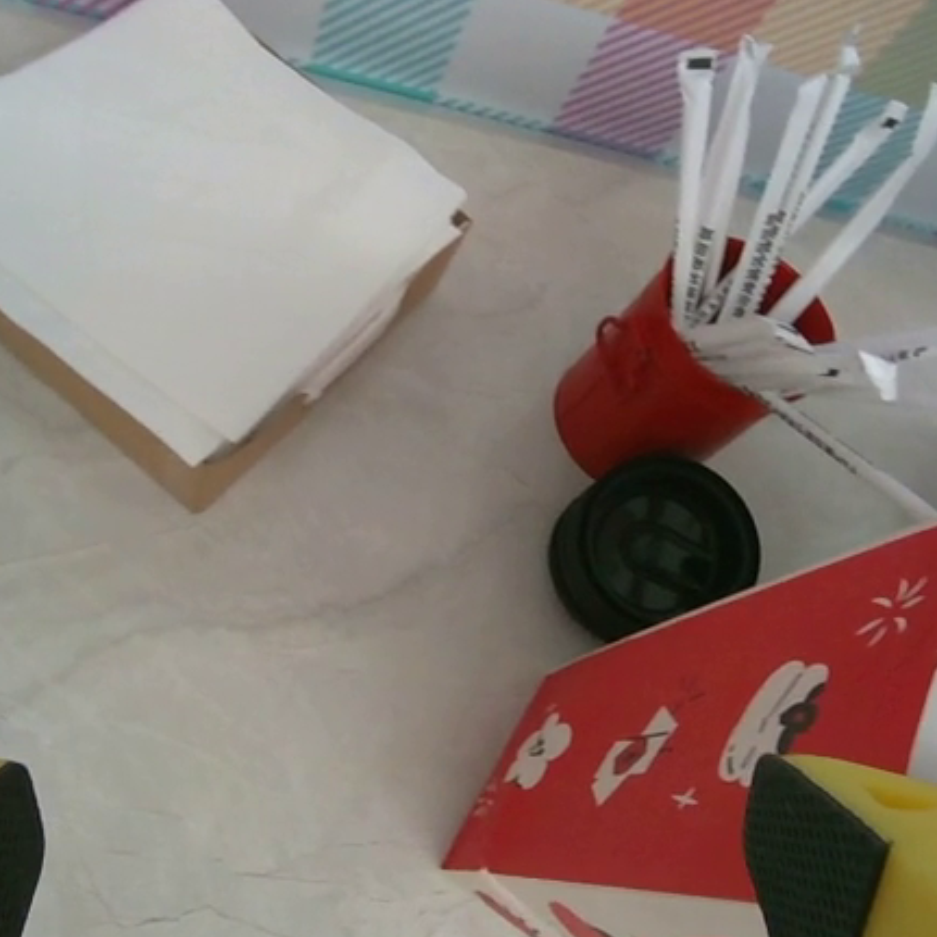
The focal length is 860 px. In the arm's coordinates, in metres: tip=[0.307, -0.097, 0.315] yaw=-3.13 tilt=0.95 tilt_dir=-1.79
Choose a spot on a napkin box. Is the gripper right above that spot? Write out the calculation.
Napkin box: at (203, 483)
Going straight down, the gripper lands at: (170, 877)
Error right in the image ≈ -0.005 m, ignoring height (the point only appears right of the landing spot because of the viewpoint)
Error up in the image ≈ 0.157 m
Image right, in the arm's axes = (cos(yaw), sin(yaw)) = (cos(-3.13), sin(-3.13)) = (-1.000, -0.012)
Image up, in the arm's axes = (-sin(yaw), cos(yaw)) = (0.012, -1.000)
Move = error right × image right + error up × image up = -0.005 × (-1.000, -0.012) + 0.157 × (0.012, -1.000) = (0.007, -0.157) m
New position = tip + move = (0.307, -0.097) + (0.007, -0.157) = (0.314, -0.254) m
Distance to move = √(0.007² + (-0.157)²) = 0.157 m
Lined up (within 0.02 m)? 0.157 ≥ 0.02, so no
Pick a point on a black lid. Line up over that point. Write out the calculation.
Black lid: at (655, 542)
Going straight down, the gripper lands at: (170, 877)
Error right in the image ≈ 0.217 m
Error up in the image ≈ 0.151 m
Image right, in the arm's axes = (cos(yaw), sin(yaw)) = (cos(-3.13), sin(-3.13)) = (-1.000, -0.012)
Image up, in the arm's axes = (-sin(yaw), cos(yaw)) = (0.012, -1.000)
Move = error right × image right + error up × image up = 0.217 × (-1.000, -0.012) + 0.151 × (0.012, -1.000) = (-0.215, -0.154) m
New position = tip + move = (0.307, -0.097) + (-0.215, -0.154) = (0.092, -0.251) m
Distance to move = √((-0.215)² + (-0.154)²) = 0.264 m
Lined up before moving (within 0.02 m)? 0.264 ≥ 0.02, so no
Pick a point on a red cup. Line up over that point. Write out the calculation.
Red cup: at (638, 396)
Going straight down, the gripper lands at: (170, 877)
Error right in the image ≈ 0.196 m
Error up in the image ≈ 0.214 m
Image right, in the arm's axes = (cos(yaw), sin(yaw)) = (cos(-3.13), sin(-3.13)) = (-1.000, -0.012)
Image up, in the arm's axes = (-sin(yaw), cos(yaw)) = (0.012, -1.000)
Move = error right × image right + error up × image up = 0.196 × (-1.000, -0.012) + 0.214 × (0.012, -1.000) = (-0.193, -0.216) m
New position = tip + move = (0.307, -0.097) + (-0.193, -0.216) = (0.114, -0.313) m
Distance to move = √((-0.193)² + (-0.216)²) = 0.290 m
Lined up before moving (within 0.02 m)? 0.290 ≥ 0.02, so no
